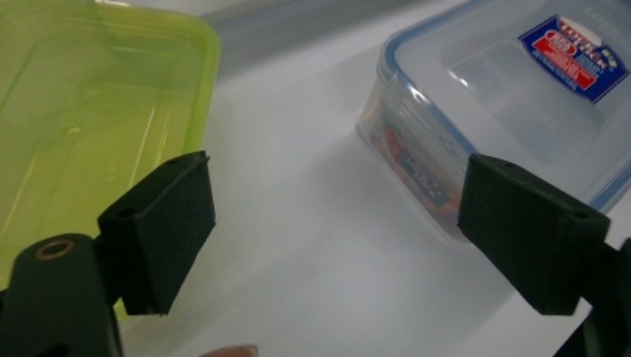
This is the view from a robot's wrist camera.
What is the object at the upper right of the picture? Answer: A clear plastic food container
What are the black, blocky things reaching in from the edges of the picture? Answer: They are the fingers of the gripper.
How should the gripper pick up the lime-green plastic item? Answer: Grip its rim gently
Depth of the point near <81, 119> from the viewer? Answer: 0.188 meters
